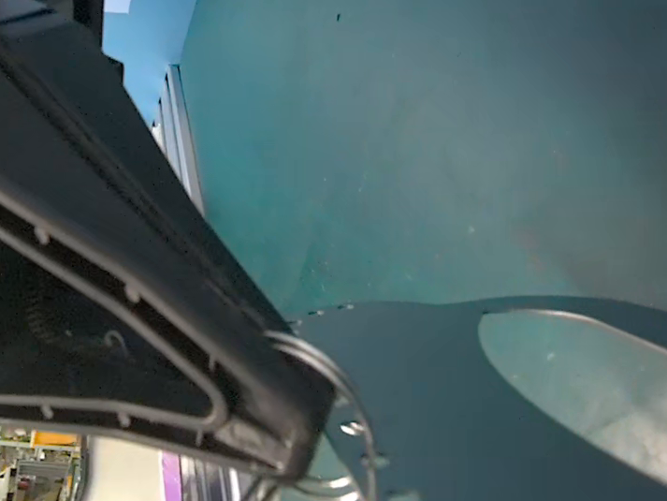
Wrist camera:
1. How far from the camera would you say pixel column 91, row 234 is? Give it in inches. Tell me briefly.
The range from the camera to pixel column 91, row 234 is 3 in.
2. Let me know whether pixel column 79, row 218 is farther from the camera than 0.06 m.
yes
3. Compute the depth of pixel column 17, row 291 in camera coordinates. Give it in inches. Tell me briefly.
From the lens, pixel column 17, row 291 is about 4 in away.
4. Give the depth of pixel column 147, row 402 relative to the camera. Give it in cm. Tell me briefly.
Along the camera's viewing axis, pixel column 147, row 402 is 9 cm out.
